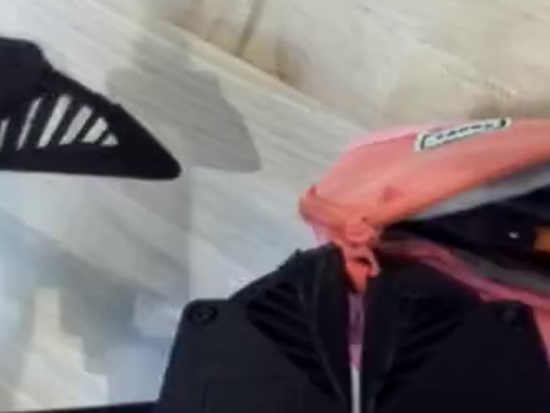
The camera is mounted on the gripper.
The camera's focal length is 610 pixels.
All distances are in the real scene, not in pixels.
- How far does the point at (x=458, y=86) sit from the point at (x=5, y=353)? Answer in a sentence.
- The point at (x=458, y=86) lies at a distance from the point at (x=5, y=353) of about 295 mm.
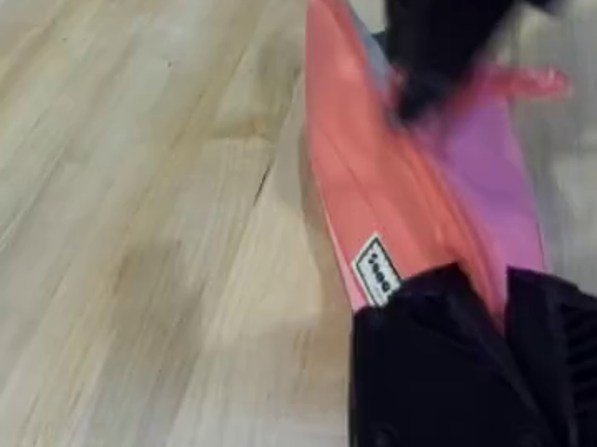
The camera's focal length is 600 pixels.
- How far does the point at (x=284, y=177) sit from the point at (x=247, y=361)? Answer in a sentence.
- The point at (x=284, y=177) lies at a distance from the point at (x=247, y=361) of about 112 mm.
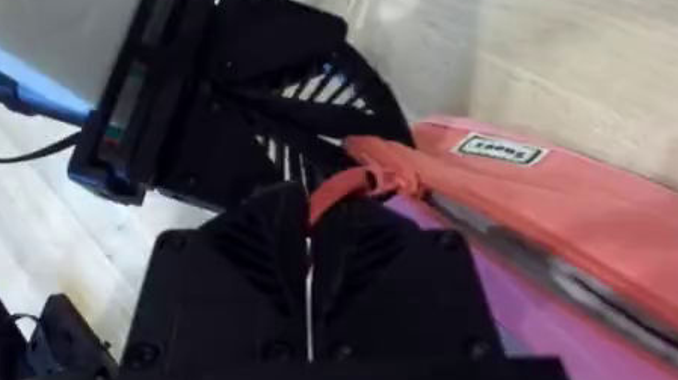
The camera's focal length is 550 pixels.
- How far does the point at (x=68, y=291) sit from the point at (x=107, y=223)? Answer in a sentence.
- The point at (x=68, y=291) lies at a distance from the point at (x=107, y=223) of about 78 mm.
